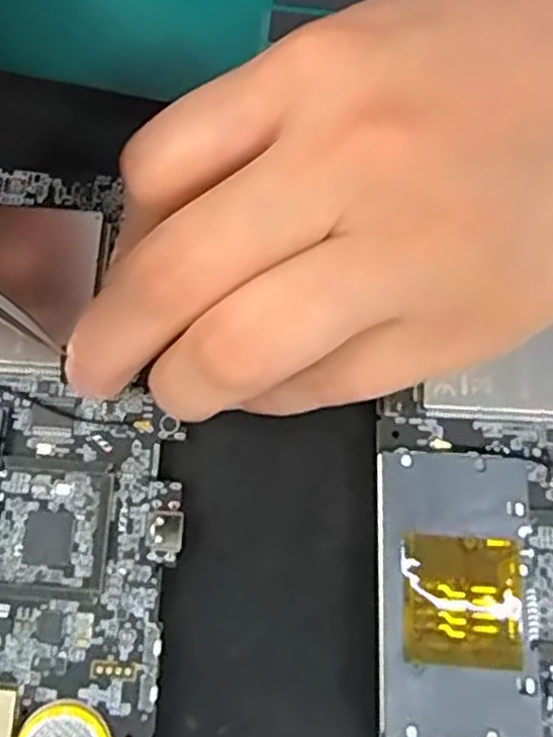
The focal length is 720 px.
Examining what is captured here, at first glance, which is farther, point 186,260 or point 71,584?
point 71,584

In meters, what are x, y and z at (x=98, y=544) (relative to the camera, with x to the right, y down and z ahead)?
(-0.041, 0.039, 0.169)

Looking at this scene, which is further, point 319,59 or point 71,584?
point 71,584

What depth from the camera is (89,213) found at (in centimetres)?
18.1

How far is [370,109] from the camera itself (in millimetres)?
123

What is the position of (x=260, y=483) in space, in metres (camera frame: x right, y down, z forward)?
(-0.004, 0.027, 0.179)

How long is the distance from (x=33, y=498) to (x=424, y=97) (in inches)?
4.79

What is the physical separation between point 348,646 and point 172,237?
0.099 metres

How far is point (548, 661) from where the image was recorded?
0.170 meters

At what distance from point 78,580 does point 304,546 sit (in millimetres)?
52

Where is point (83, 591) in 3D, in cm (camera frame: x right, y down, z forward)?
(-4.3, 4.9, 16.8)

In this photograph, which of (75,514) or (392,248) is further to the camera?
(75,514)

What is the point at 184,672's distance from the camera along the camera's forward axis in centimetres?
17.3

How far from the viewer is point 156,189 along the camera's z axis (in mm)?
142

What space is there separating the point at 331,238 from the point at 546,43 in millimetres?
56

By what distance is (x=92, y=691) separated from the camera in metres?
0.165

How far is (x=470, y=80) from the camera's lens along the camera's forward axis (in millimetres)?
127

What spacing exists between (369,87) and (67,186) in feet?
0.300

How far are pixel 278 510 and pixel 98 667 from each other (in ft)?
0.169

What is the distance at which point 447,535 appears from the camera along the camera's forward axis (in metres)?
0.169

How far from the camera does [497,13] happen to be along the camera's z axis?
0.137m
